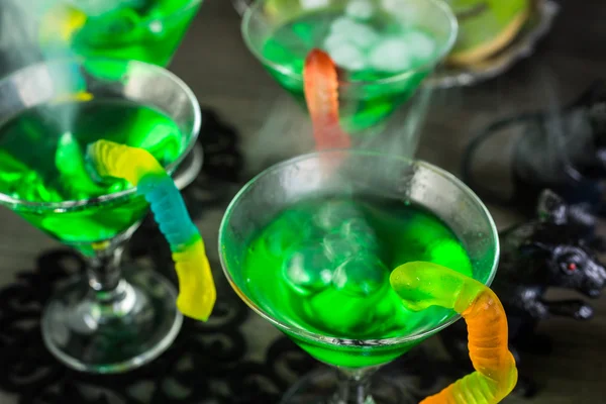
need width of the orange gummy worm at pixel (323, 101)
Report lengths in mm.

13 millimeters

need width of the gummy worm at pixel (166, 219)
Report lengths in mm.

12 millimeters

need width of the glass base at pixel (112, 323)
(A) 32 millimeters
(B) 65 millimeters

B

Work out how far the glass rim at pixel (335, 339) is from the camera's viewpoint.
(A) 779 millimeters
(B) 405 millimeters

B

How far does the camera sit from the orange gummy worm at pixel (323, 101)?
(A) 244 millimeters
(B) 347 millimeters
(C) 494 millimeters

C

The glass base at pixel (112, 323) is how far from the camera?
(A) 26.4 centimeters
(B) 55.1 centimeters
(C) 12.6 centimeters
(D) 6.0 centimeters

B

